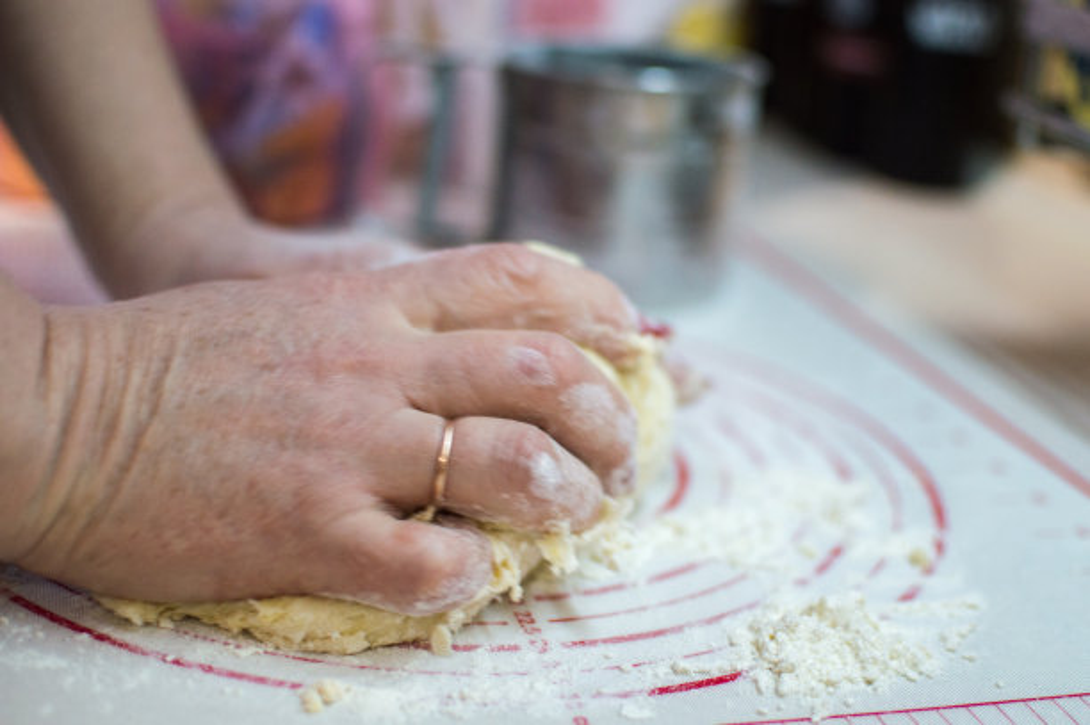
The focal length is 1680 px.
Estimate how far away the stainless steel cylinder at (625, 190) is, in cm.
58.7
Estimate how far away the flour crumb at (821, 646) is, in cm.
38.9
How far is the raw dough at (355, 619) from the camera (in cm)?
38.4
